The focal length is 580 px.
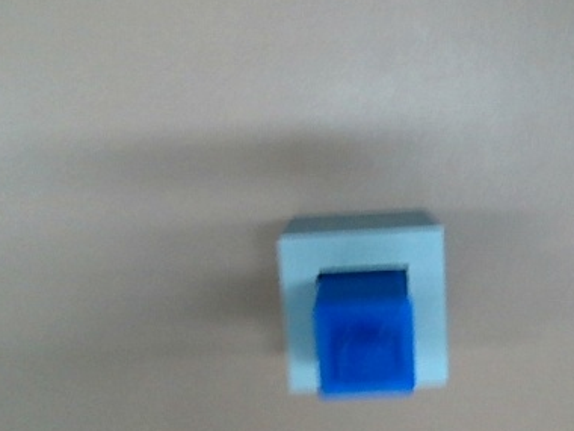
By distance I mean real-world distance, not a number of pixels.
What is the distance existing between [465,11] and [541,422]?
29.9 centimetres

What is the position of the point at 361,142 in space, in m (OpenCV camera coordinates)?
(0.052, -0.049, 0.397)

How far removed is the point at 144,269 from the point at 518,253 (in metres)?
0.266

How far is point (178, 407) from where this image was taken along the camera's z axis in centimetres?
43.8

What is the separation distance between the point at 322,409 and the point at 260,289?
10.1cm

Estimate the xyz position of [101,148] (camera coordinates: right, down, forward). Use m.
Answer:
(-0.126, -0.046, 0.418)

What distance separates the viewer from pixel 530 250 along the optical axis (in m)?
0.394

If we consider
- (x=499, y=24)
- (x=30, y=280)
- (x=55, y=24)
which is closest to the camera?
(x=499, y=24)

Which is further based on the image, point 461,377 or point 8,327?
point 8,327

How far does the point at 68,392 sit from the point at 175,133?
0.686ft

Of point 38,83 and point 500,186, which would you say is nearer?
point 500,186

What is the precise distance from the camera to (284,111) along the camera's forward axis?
15.77 inches

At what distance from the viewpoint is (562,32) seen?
0.373m

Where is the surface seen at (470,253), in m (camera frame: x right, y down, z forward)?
(0.129, 0.027, 0.399)

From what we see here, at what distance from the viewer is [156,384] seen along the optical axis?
1.434ft

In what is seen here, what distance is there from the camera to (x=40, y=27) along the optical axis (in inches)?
16.22

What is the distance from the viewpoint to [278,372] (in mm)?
426

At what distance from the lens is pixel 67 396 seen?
1.465 ft

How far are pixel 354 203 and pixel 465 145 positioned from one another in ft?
0.282

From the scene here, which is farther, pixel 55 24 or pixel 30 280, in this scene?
pixel 30 280

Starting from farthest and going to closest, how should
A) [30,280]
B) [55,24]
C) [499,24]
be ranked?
[30,280]
[55,24]
[499,24]

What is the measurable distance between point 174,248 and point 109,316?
7.1 cm

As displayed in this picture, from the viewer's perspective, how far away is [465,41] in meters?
0.381
